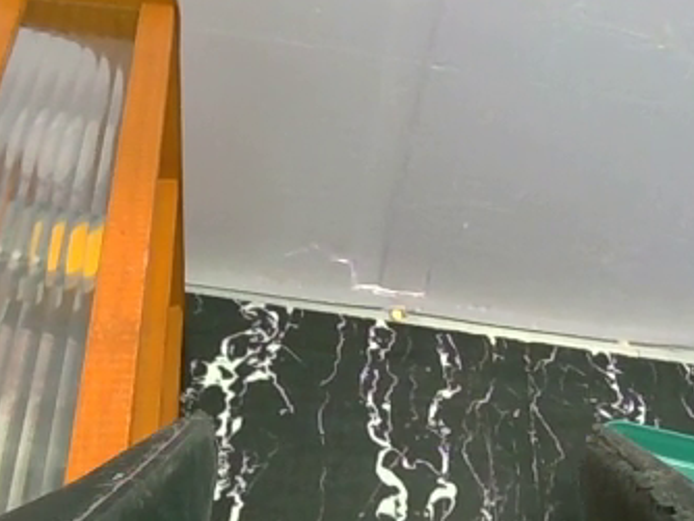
deeper of pixel x=670, y=455 and pixel x=690, y=376: Pixel x=690, y=376
pixel x=281, y=69 observed depth: 644 mm
pixel x=433, y=416 distance to camera: 677 mm
